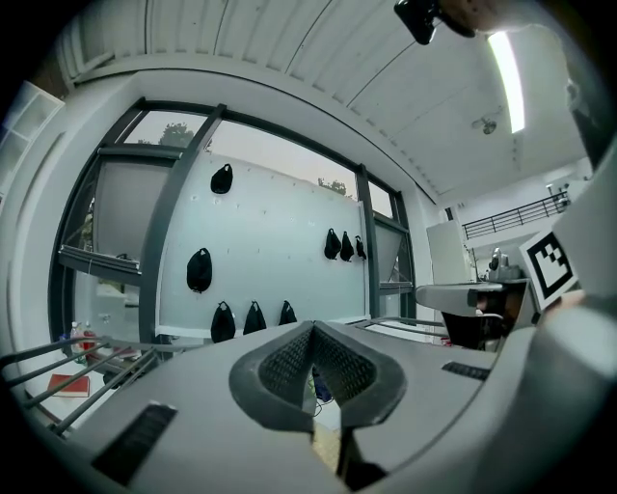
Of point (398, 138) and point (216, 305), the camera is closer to point (216, 305).
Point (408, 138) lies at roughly 1.4 m from the camera.
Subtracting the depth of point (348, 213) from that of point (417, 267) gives 0.3 m.
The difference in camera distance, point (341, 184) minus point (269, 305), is 0.6 m.
